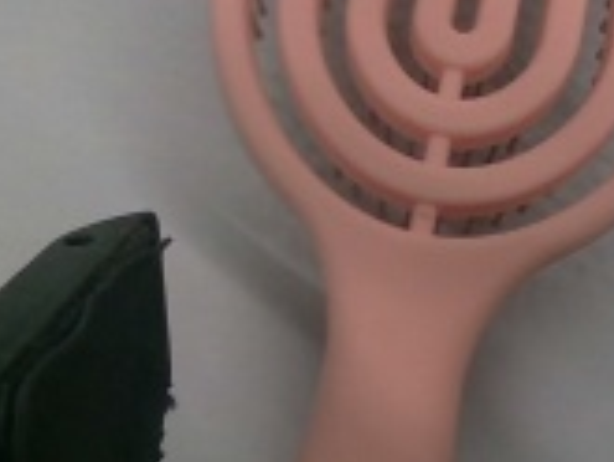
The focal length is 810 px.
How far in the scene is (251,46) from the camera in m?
0.119

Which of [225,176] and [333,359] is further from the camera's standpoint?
[225,176]

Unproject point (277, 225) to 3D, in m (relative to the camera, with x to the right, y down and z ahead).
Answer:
(-0.005, -0.001, 0.144)

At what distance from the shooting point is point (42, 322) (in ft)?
0.241

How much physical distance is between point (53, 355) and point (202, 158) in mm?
79

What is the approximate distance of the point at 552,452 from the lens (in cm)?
13.6

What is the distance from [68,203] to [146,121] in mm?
20

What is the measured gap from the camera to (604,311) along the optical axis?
141 millimetres

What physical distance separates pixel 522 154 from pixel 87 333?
6.7cm

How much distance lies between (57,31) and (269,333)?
0.067 m

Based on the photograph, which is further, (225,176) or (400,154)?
(225,176)

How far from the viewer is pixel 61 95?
14.9cm

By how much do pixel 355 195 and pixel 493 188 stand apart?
2.0 centimetres

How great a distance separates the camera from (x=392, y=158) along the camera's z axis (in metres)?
0.115

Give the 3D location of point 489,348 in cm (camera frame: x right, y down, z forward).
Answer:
(3.2, 2.1, 14.0)

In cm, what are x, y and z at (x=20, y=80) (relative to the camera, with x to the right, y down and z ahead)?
(-5.0, -2.7, 14.9)

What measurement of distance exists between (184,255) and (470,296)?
0.173 ft

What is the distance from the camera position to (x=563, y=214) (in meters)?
0.115

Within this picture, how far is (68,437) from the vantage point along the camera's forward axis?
0.074 metres

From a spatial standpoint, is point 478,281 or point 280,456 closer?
point 478,281

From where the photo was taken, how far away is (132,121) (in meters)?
0.148
